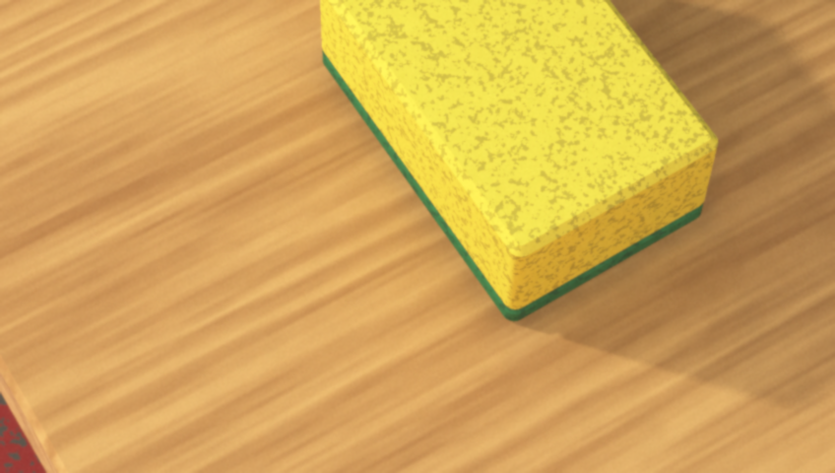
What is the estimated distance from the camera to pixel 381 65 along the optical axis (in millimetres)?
625

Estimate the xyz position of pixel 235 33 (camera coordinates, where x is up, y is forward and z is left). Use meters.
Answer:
(0.053, 0.673, 0.048)

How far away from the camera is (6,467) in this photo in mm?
1478

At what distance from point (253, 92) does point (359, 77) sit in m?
0.035

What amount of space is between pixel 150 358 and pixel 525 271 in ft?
0.314

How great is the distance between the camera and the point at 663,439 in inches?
24.46

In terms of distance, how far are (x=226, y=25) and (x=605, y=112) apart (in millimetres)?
113

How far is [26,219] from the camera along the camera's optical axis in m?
0.647

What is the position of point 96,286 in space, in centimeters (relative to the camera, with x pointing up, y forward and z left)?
(-1.2, 63.8, 8.0)

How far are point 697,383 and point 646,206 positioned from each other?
0.046 metres

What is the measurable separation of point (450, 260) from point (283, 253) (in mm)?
42

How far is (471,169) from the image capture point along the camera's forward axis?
0.611 metres

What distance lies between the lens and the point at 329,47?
655 millimetres

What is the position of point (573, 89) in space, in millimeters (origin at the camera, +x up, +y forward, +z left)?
(36, 622, -38)

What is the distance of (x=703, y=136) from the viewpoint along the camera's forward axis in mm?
616

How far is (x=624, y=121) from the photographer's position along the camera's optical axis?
61.8cm

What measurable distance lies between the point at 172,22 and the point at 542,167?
12.0 centimetres

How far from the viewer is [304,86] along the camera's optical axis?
66.6 centimetres
